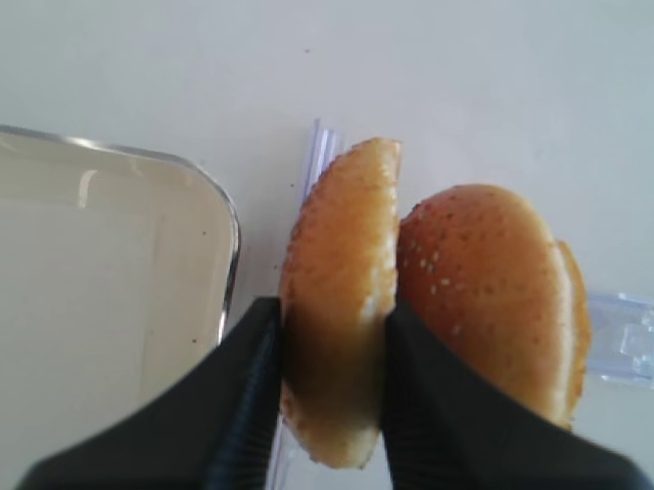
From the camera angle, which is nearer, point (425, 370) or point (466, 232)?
point (425, 370)

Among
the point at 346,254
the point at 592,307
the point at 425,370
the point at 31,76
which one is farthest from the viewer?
the point at 592,307

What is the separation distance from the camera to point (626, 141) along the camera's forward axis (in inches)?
8.20

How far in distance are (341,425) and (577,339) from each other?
2.27 inches

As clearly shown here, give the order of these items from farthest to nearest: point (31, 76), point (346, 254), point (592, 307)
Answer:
point (592, 307), point (31, 76), point (346, 254)

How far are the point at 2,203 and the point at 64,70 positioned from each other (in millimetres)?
56

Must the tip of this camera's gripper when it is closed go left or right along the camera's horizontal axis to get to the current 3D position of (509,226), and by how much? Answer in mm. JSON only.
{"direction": "right", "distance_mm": 45}

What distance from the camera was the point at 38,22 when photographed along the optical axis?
18.7 cm

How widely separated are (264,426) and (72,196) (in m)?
0.140

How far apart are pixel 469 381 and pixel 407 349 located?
1.4 centimetres

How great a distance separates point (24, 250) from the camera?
0.194 meters

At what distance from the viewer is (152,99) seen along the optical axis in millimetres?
193

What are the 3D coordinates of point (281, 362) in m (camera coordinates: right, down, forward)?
(-0.011, 0.031, 0.115)

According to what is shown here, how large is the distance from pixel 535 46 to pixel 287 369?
0.164 meters

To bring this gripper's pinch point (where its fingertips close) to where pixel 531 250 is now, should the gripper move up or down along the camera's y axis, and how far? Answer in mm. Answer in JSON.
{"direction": "up", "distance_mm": 20}

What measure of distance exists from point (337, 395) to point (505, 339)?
0.041m

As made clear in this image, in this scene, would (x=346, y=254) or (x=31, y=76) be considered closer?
(x=346, y=254)

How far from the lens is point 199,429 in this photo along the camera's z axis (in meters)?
0.066

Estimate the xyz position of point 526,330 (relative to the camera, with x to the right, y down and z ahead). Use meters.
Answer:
(0.045, 0.023, 0.114)

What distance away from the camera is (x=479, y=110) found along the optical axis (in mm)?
203

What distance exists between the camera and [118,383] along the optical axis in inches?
7.91

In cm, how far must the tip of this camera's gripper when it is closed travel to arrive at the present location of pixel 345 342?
1.5

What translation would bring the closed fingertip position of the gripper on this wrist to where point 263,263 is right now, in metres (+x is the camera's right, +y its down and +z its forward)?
(-0.027, -0.011, 0.080)

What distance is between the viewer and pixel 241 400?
75mm

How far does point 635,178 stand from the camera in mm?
210

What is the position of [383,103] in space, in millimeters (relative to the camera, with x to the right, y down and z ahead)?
(22, -51, 201)

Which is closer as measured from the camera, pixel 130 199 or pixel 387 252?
pixel 387 252
